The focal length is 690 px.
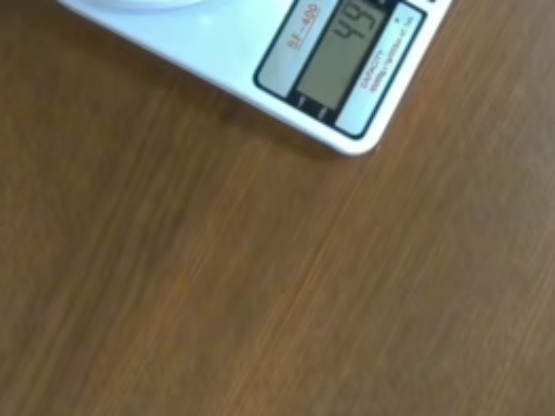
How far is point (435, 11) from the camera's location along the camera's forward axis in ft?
1.012

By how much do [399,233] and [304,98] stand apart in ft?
0.248

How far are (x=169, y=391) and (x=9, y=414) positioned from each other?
72 millimetres

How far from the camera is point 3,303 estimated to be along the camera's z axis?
0.320 meters

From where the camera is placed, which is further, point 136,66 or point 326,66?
point 136,66

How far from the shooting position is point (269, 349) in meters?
0.312

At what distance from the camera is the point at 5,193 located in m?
0.325

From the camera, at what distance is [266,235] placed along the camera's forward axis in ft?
1.041

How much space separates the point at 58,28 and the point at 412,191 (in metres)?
0.184

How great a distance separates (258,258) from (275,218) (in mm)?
20

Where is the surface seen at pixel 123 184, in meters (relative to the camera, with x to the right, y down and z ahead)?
(-0.070, -0.011, 0.323)

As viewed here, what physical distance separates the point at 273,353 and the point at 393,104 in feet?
0.409

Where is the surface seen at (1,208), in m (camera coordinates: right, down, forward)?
(-0.127, 0.000, 0.325)

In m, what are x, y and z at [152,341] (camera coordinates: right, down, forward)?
(-0.056, 0.060, 0.315)

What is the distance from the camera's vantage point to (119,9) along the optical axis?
30.4 cm

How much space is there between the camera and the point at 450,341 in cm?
30.9

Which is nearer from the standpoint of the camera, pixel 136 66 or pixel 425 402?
pixel 425 402

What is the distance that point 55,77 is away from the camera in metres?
0.329

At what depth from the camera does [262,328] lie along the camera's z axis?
0.313 meters

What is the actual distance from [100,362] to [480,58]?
0.740ft
